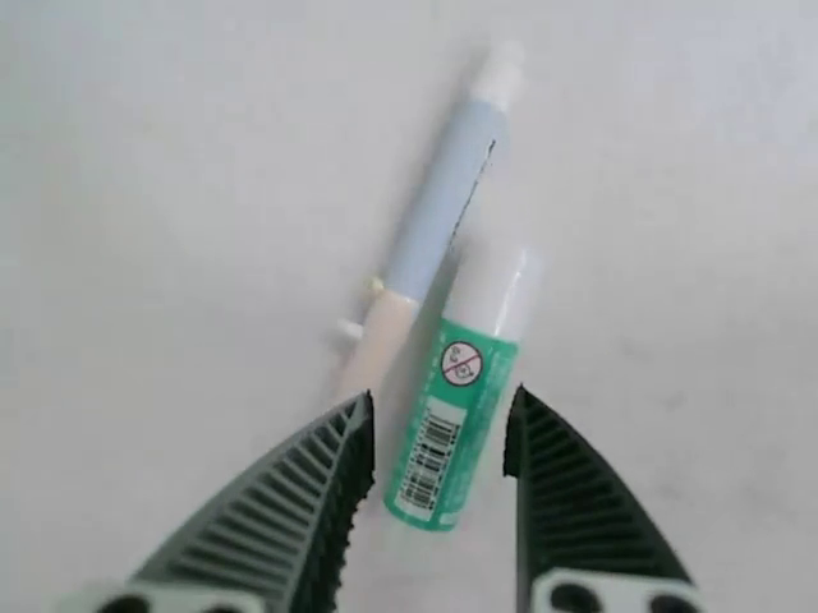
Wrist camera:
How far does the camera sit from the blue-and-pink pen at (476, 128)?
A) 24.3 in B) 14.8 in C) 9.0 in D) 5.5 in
D
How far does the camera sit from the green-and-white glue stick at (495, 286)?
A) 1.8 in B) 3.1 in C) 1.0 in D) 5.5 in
D
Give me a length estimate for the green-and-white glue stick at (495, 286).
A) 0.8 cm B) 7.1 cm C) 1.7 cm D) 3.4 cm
B
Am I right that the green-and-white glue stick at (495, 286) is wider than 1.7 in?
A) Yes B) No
B
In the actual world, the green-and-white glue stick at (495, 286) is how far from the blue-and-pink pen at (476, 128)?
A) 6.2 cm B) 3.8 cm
B
